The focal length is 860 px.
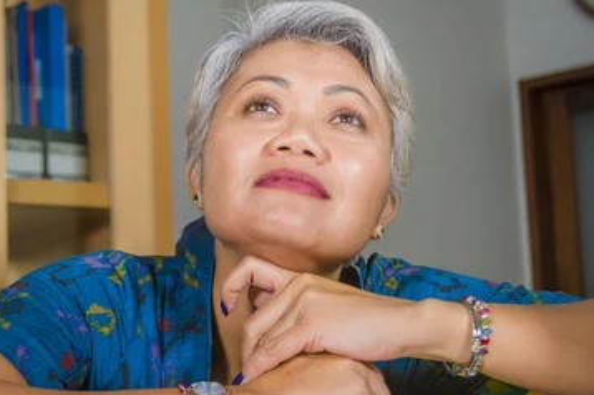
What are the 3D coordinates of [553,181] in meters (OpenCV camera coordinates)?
(1.20, -0.07, 4.03)

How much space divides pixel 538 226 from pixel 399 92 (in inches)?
113

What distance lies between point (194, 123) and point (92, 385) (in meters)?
0.41

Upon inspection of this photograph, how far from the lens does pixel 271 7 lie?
1264 millimetres

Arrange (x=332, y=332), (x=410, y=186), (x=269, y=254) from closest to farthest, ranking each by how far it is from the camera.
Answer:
1. (x=332, y=332)
2. (x=269, y=254)
3. (x=410, y=186)

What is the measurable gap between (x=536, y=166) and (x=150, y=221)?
2737 millimetres

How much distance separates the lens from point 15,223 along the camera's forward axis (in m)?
1.51

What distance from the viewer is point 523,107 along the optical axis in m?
4.02

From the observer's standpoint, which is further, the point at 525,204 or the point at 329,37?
the point at 525,204

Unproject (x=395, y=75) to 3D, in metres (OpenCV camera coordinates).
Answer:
(0.14, -0.18, 1.27)

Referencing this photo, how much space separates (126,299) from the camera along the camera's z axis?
1.15 metres

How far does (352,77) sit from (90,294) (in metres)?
0.46

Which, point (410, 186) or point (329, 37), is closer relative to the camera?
point (329, 37)

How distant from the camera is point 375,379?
87 cm

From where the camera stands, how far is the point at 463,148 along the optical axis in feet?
12.3

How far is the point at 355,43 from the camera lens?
1235 mm

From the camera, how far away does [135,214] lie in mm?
1640

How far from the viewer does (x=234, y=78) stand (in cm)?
122

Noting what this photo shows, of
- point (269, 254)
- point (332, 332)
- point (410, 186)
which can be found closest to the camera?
point (332, 332)

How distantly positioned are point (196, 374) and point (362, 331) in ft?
1.02

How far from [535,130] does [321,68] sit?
3022 mm

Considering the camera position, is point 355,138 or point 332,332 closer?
point 332,332

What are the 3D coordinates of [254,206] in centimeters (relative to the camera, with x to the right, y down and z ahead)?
(-5, 1, 109)
